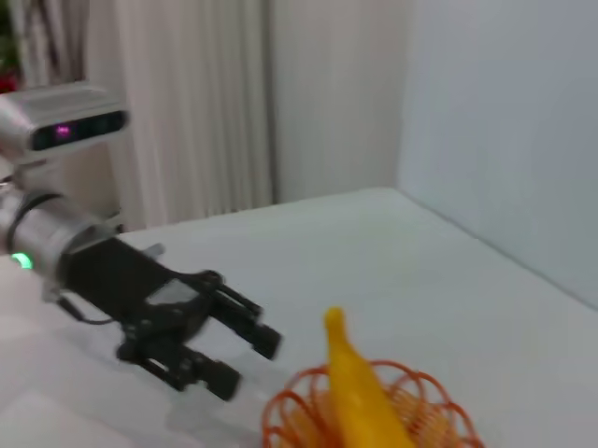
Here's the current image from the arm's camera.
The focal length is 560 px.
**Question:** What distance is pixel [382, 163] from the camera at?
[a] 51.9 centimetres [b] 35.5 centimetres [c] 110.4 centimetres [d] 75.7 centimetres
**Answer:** c

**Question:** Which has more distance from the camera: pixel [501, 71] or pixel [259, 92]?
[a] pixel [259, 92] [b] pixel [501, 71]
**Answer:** a

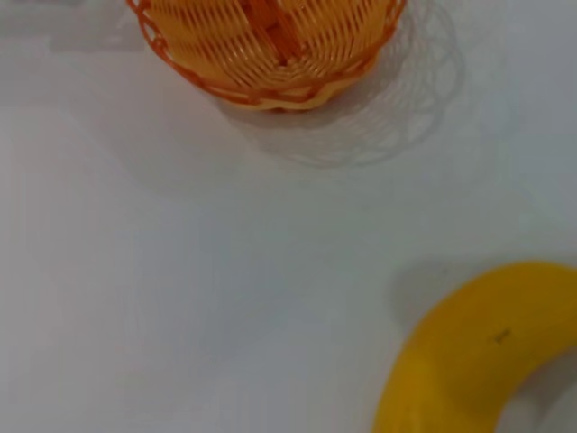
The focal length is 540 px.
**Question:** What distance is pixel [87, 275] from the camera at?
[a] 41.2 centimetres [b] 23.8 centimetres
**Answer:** b

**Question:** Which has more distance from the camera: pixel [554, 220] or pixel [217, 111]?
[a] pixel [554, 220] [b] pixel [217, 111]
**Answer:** b

